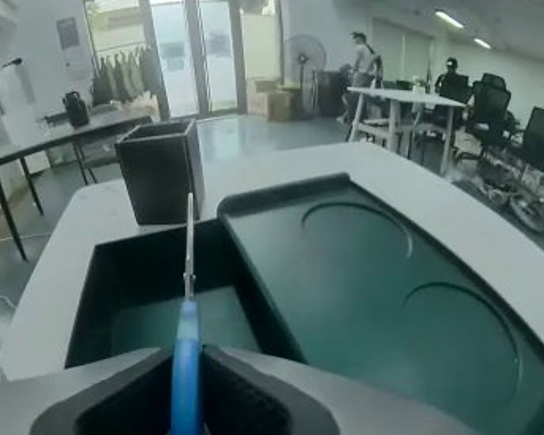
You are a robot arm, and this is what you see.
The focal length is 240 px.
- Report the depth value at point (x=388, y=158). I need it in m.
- 0.54 metres
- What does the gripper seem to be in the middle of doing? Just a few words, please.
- Moving a blue-handled tool
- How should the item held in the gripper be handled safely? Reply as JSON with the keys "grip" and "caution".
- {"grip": "hold it firmly by the blue handle", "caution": "keep the metal end pointed away from people and avoid touching its edges"}
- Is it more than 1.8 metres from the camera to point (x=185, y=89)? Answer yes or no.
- Yes
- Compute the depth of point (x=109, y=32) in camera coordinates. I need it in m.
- 2.68 metres
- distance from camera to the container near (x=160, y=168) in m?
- 0.25 metres
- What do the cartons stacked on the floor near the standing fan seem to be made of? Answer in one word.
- Cardboard
